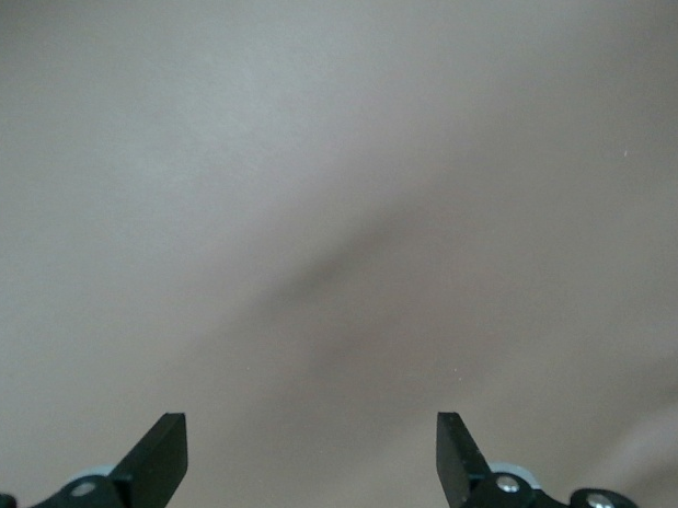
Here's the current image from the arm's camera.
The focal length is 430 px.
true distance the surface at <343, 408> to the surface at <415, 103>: 379 millimetres
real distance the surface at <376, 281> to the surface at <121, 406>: 335 millimetres
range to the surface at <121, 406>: 494 millimetres
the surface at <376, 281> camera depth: 509 millimetres
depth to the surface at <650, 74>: 508 millimetres
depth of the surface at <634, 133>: 520 millimetres
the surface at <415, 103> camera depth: 473 millimetres
